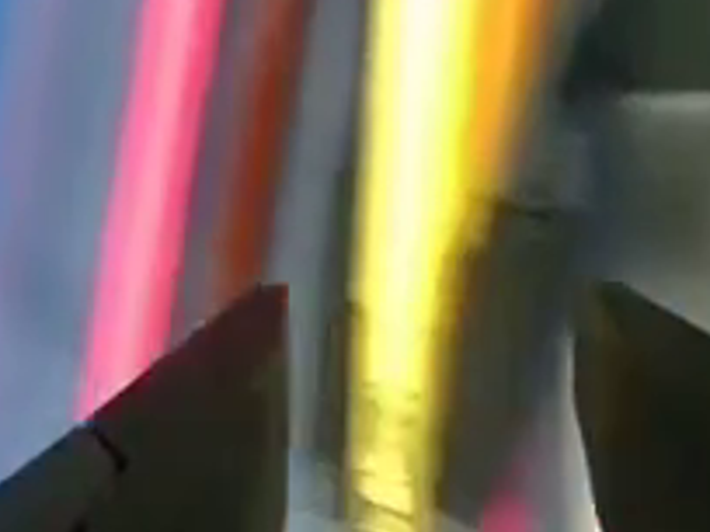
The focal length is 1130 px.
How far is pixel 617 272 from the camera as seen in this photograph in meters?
0.132

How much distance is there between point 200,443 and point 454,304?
2.17 inches

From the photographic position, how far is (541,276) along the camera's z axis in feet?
0.413

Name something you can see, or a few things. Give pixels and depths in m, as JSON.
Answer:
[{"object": "yellow pen", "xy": [419, 99], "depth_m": 0.117}]

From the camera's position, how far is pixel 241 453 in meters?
0.078

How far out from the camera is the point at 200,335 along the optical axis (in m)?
0.093

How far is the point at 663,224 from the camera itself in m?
0.130

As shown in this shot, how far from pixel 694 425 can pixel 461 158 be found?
0.045 metres

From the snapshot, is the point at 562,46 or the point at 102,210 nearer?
the point at 562,46

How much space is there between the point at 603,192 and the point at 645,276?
11mm

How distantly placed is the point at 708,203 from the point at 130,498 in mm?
84

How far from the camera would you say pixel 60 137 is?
0.515 ft

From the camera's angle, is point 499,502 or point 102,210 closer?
point 499,502

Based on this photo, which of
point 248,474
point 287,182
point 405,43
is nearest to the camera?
point 248,474

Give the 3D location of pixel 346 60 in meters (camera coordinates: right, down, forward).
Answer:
(-0.001, -0.026, 0.140)

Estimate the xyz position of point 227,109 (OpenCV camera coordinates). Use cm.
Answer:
(-1.6, -2.0, 14.2)

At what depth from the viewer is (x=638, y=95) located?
125 millimetres

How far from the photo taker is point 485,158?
0.119 meters
